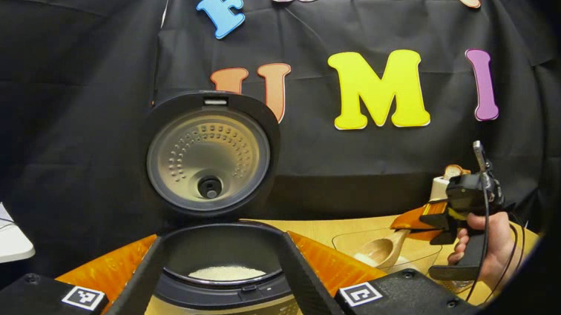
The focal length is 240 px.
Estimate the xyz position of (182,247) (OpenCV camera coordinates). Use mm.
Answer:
(-147, 169, 330)

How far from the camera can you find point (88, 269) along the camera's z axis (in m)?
0.075

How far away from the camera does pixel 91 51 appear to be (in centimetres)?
57.2

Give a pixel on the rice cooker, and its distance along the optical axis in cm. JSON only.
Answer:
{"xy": [226, 285], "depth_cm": 20.4}

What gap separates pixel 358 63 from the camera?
2.250 ft

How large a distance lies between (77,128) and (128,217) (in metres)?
0.445

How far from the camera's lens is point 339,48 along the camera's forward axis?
2.294ft

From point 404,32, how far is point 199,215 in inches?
33.83

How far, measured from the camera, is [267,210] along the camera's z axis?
2.617 feet

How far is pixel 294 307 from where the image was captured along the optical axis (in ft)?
0.725

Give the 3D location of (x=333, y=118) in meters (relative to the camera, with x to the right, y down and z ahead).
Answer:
(0.173, -0.137, 0.737)

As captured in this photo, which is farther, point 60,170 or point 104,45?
point 104,45

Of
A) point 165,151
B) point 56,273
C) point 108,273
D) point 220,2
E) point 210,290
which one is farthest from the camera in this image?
point 220,2

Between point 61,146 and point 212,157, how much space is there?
2.145ft

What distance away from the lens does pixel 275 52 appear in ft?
2.531

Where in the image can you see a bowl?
[418,247]

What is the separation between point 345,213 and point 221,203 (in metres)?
0.521

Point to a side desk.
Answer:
[4,242]

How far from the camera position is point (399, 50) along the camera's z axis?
25.16 inches

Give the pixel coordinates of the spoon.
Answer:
[381,249]

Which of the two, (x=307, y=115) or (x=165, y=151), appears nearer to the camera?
(x=165, y=151)
